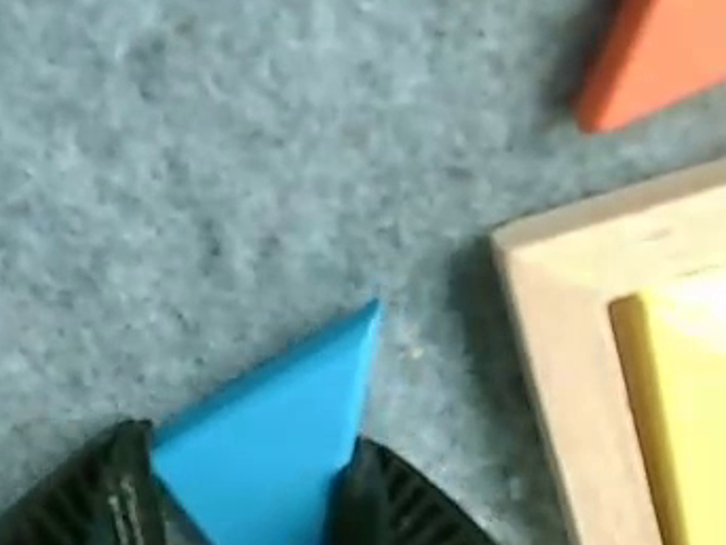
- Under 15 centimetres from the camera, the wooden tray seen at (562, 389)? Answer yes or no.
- yes
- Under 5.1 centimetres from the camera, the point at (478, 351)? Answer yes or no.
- no
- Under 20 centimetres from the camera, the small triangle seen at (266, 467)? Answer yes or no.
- yes
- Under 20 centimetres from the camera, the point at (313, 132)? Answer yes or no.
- yes
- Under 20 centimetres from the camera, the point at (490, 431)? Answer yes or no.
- yes
